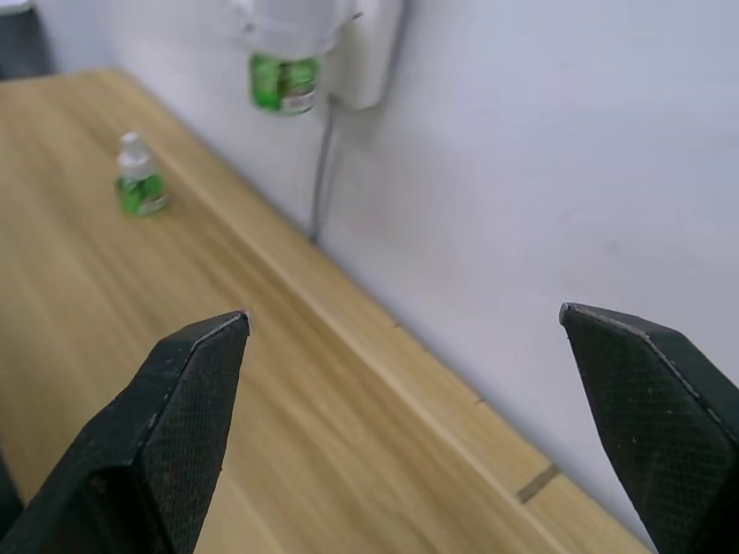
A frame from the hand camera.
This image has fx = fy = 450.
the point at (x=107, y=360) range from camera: 359 millimeters.
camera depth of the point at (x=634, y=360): 76 millimeters.
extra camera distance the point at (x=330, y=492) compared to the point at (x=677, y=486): 244 millimeters.
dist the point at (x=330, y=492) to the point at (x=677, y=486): 280 millimeters.
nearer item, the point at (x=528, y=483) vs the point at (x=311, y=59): The point at (x=311, y=59).
